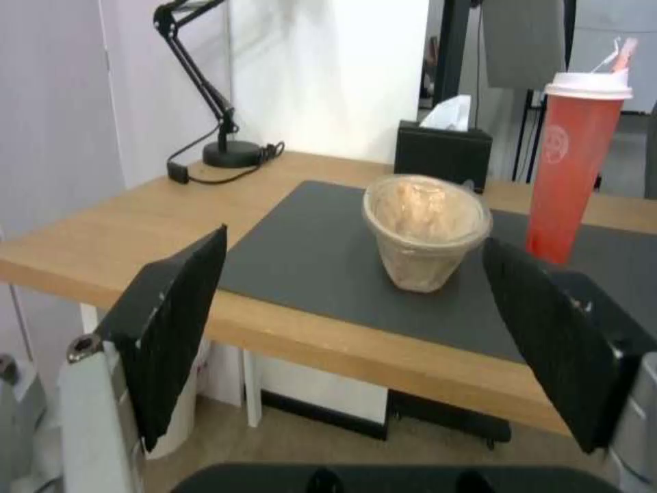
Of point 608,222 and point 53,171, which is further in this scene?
point 53,171

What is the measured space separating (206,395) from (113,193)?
0.66 m

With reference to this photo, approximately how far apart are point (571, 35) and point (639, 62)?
1.17m

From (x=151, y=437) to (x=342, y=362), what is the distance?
0.779 ft

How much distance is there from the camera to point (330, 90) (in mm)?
903

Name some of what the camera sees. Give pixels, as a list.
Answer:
- bowl (424, 230)

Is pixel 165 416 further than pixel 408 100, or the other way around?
pixel 408 100

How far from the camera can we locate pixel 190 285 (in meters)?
0.10

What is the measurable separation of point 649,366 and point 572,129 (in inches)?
17.06

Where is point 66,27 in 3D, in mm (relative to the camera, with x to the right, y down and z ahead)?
(-685, -430, 856)

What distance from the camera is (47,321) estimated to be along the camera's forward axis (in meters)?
0.88

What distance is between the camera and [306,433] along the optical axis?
1204 mm

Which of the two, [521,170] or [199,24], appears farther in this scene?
[521,170]

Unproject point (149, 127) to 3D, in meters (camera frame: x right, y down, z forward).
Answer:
(-0.559, -0.281, 1.029)

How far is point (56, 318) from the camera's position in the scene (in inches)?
35.61

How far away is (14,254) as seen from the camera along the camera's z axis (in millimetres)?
423

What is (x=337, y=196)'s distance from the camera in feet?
2.09

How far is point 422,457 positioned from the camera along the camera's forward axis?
116.3cm
